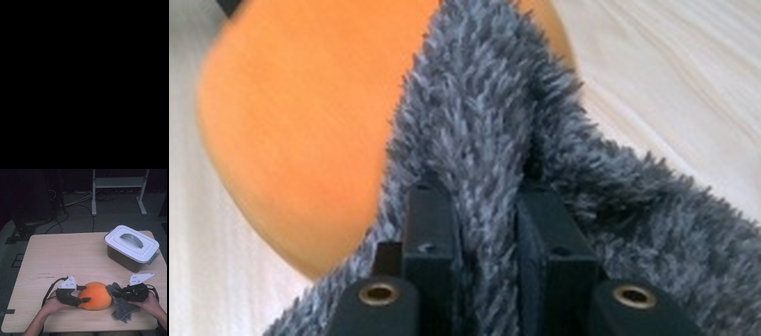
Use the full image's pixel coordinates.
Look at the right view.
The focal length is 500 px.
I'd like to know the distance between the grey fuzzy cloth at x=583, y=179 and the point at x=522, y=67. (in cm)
about 2.3 cm
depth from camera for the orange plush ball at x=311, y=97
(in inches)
about 5.1 in
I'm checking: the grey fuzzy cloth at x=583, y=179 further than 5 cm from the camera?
yes
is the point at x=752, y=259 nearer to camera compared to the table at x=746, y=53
yes
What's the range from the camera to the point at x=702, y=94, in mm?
about 222 mm
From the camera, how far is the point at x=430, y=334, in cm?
about 7.2 cm
